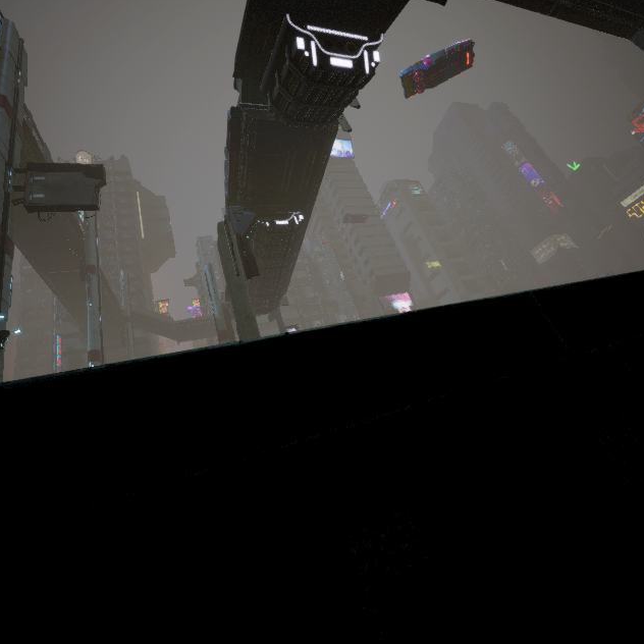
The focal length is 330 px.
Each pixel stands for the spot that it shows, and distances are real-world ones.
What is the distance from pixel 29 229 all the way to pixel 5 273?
67.8 ft

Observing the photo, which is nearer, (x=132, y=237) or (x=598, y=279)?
(x=598, y=279)

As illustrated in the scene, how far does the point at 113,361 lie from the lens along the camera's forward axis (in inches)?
2030

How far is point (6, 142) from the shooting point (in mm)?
17565

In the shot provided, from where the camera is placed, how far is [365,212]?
7725 cm

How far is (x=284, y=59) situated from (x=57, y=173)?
14.9 m

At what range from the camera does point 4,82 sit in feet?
61.5

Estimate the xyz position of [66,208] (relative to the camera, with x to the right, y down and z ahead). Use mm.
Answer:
(-13836, -6203, 17709)

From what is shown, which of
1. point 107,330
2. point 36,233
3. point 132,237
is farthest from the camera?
point 132,237

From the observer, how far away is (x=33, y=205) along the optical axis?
17039 millimetres

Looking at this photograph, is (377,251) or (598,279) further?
(377,251)

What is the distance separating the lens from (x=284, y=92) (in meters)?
12.8

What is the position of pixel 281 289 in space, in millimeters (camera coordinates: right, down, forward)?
(-3476, -2856, 28452)

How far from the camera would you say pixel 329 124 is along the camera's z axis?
15.6 m

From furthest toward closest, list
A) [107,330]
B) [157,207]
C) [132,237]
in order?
[157,207]
[132,237]
[107,330]

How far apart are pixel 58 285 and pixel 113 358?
16406 millimetres

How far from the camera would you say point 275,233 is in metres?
21.4

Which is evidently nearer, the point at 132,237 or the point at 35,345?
the point at 132,237

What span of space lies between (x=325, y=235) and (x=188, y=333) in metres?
40.1

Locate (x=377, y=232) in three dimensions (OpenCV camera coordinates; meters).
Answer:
(12.89, -20.69, 75.07)

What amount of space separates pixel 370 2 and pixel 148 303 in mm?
62308

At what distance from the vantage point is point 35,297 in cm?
7764

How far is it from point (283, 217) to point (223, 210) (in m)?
53.2
